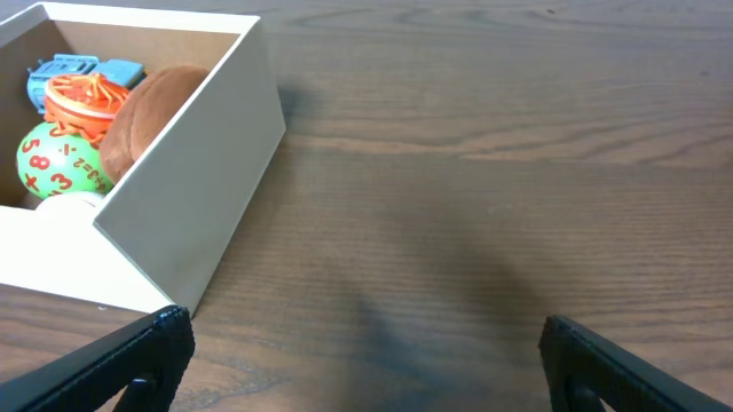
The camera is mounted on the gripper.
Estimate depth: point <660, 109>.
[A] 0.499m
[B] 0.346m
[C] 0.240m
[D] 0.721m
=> [B] 0.346m
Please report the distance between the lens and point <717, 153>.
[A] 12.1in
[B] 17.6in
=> [A] 12.1in
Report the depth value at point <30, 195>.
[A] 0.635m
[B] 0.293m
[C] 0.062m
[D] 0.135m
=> [B] 0.293m
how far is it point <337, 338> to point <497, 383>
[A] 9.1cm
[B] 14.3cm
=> [A] 9.1cm
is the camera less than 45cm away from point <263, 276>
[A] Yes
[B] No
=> [A] Yes
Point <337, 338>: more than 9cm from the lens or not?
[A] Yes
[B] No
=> [A] Yes
